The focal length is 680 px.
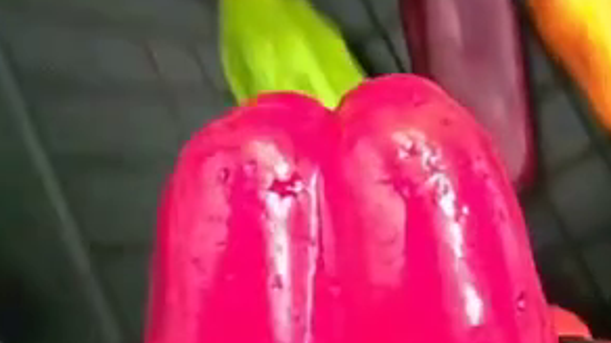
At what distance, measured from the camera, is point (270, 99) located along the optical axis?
9.9cm

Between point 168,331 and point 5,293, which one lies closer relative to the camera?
point 168,331

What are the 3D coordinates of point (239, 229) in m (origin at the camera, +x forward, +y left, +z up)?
(0.090, 0.009, -0.008)

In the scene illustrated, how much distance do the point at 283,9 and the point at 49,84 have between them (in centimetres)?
16.6

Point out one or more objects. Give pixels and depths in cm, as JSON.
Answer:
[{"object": "red bell pepper", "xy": [354, 333], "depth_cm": 8.8}]

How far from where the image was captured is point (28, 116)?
37.4 centimetres

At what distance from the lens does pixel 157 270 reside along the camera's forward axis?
0.10m

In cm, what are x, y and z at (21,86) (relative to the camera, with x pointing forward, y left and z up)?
(37.7, 15.5, 4.6)

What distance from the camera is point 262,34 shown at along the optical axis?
0.858 feet

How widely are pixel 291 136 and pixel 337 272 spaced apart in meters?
0.02

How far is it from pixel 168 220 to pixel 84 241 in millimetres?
276

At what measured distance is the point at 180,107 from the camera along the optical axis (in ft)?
1.10

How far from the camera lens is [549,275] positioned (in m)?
0.26

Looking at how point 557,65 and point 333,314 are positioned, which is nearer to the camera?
point 333,314

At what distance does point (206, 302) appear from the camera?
0.291ft

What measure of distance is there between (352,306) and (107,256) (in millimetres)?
282

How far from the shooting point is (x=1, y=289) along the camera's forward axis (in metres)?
0.38

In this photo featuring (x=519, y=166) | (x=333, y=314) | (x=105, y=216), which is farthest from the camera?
(x=105, y=216)
